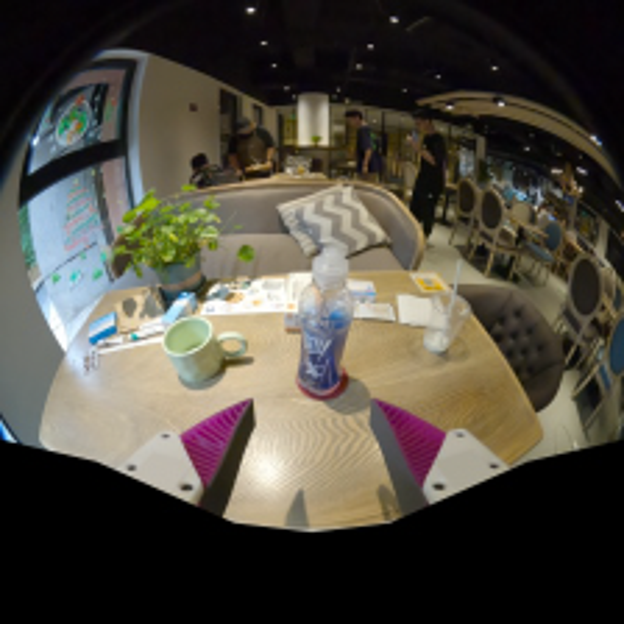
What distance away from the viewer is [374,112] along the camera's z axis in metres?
4.112

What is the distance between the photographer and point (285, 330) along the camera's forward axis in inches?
20.35

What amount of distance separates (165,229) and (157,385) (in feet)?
1.140

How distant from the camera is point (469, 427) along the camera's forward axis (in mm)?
321

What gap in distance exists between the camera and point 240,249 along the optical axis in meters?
0.616

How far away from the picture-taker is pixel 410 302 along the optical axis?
0.603 metres

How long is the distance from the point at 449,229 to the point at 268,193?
11.169 feet

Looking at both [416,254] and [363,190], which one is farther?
[363,190]

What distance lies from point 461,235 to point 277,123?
4955 millimetres

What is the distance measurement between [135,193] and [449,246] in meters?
3.594

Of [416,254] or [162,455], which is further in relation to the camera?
[416,254]

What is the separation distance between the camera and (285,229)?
1.480 meters

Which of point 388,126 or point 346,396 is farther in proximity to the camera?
point 388,126

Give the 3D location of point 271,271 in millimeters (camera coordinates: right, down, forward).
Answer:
(-211, -196, 1202)

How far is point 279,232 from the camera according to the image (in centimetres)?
149.1

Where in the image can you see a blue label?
(324,330)

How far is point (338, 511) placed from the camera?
0.236 metres

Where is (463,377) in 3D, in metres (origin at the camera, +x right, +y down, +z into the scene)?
(0.303, 0.135, 0.409)
